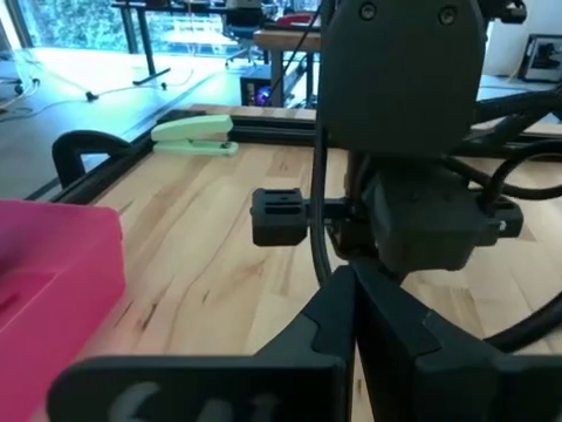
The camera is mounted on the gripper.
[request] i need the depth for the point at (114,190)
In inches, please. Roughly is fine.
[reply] Depth: 19 in.
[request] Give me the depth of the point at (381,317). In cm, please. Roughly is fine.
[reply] Maybe 7 cm.
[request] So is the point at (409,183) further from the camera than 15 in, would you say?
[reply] no
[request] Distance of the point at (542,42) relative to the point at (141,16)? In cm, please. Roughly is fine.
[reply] roughly 418 cm
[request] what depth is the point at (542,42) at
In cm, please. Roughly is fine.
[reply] 380 cm, roughly.
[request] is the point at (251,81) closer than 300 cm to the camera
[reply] yes
